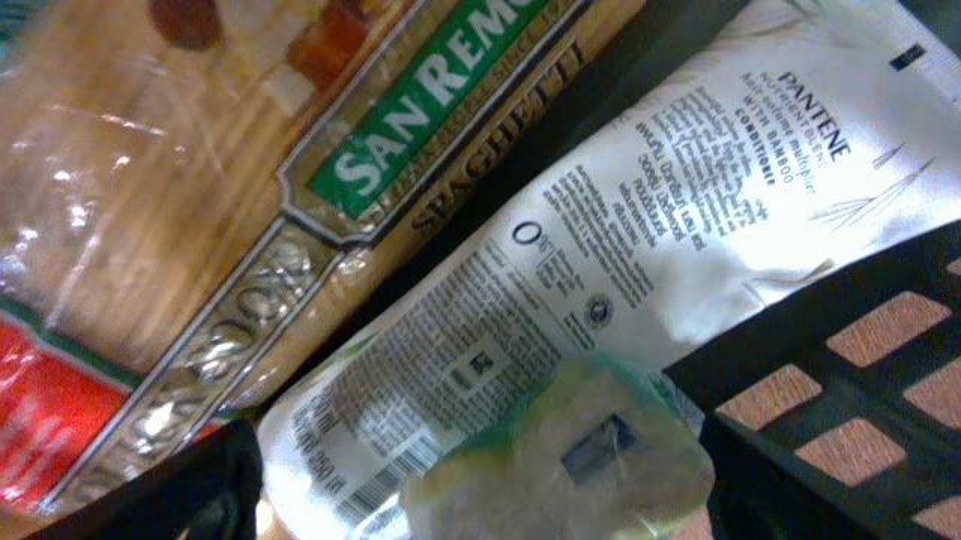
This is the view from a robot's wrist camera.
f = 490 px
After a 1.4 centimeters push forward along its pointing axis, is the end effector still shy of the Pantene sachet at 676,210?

yes

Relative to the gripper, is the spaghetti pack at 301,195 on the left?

yes

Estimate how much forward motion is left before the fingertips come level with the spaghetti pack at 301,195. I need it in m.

roughly 0.021 meters

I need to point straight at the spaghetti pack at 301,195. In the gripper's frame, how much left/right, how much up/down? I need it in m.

0.035 meters left / 0.044 meters up

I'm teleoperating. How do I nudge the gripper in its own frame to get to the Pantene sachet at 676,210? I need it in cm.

4.1 centimeters right / 3.9 centimeters up / 2.6 centimeters forward

